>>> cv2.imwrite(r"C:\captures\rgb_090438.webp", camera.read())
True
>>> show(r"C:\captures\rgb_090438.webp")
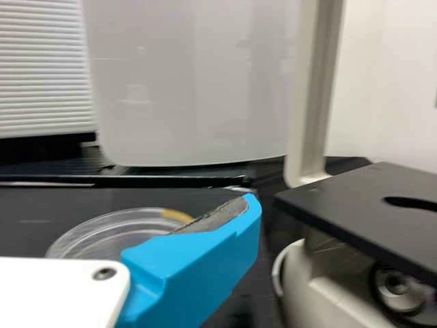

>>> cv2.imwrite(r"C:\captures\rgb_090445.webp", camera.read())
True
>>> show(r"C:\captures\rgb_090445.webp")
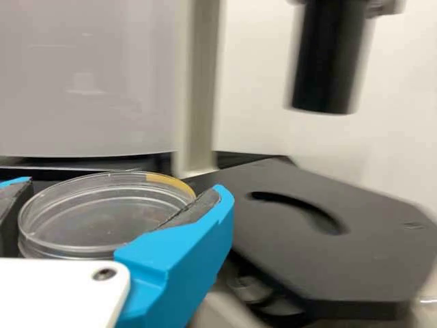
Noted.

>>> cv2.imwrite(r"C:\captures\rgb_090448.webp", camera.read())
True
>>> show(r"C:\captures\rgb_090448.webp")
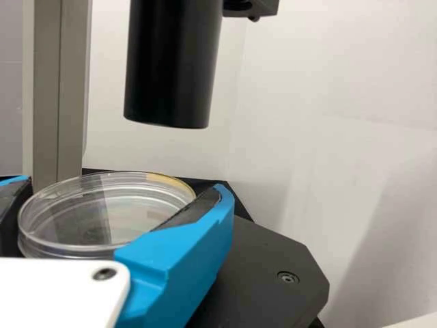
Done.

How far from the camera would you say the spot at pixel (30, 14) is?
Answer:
0.22 m
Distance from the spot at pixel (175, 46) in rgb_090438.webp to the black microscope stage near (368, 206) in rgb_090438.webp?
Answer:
0.27 m
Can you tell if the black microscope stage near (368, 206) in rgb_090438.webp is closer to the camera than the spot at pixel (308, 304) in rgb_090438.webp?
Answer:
yes
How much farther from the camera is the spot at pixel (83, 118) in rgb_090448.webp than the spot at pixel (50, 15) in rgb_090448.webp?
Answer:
0.04 m
